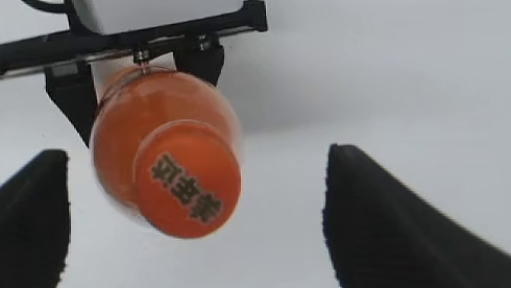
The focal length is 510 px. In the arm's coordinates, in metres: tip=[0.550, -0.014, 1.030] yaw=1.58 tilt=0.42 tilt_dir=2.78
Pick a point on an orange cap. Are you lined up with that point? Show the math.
Orange cap: at (186, 181)
Spot straight below the gripper: (186, 167)
Offset right in the image ~ 0.000 m
Offset up in the image ~ -0.004 m
Image right, in the arm's axes = (cos(yaw), sin(yaw)) = (cos(1.58), sin(1.58)) = (-0.009, 1.000)
Image up, in the arm's axes = (-sin(yaw), cos(yaw)) = (-1.000, -0.009)
Move = offset right * image right + offset up * image up = 0.000 * (-0.009, 1.000) + (-0.004) * (-1.000, -0.009) = (0.004, 0.000) m
Target = tip + move = (0.550, -0.014) + (0.004, 0.000) = (0.554, -0.014) m
Length of the move = sqrt(0.004**2 + 0.000**2) = 0.004 m
Lined up (within 0.02 m)? 0.004 < 0.02, so yes
